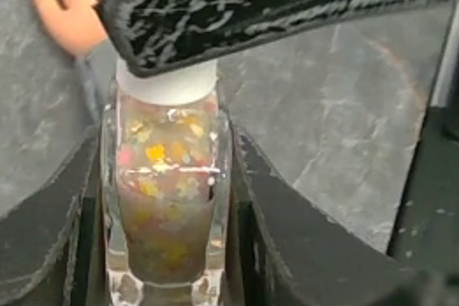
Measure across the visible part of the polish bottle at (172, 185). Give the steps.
Actual size ≈ 2.0 cm
Edge pixels: (102, 185), (229, 185)
Apparent size = 229 − 102 = 127 px
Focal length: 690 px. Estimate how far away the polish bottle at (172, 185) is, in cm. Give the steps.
Depth = focal length × actual size / apparent size = 690 × 2.0 / 127 = 10.9 cm
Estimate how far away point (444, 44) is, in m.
0.585
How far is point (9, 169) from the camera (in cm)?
46.9
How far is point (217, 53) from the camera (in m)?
0.099
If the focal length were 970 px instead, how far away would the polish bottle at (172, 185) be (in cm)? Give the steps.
Depth = focal length × actual size / apparent size = 970 × 2.0 / 127 = 15.3 cm
